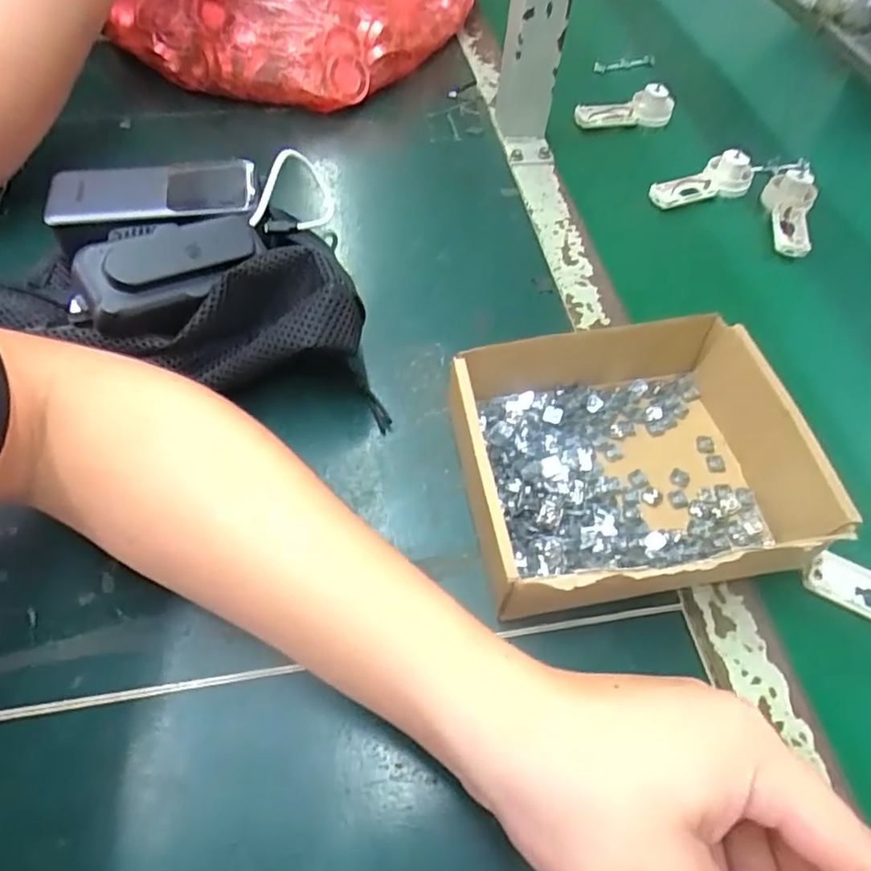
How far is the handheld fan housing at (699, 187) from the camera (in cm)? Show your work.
Endpoints: (651, 203), (750, 158)
True size: about 9.3 cm
Size in pixels = sqrt((750 - 651)^2 + (203 - 158)^2) = 109 px
Focal length: about 610 px
Distance = focal length * true size / size in pixels = 610 * 9.3 / 109 = 52.0 cm
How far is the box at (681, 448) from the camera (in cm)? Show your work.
Endpoints: (469, 505), (819, 443)
True size: about 19.1 cm
Size in pixels = sqrt((819 - 469)^2 + (505 - 443)^2) = 355 px
Distance = focal length * true size / size in pixels = 610 * 19.1 / 355 = 32.8 cm
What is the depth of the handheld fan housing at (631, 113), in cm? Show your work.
Endpoints: (575, 108), (675, 105)
True size: about 9.8 cm
Size in pixels = sqrt((675 - 575)^2 + (108 - 105)^2) = 100 px
Distance = focal length * true size / size in pixels = 610 * 9.8 / 100 = 59.8 cm
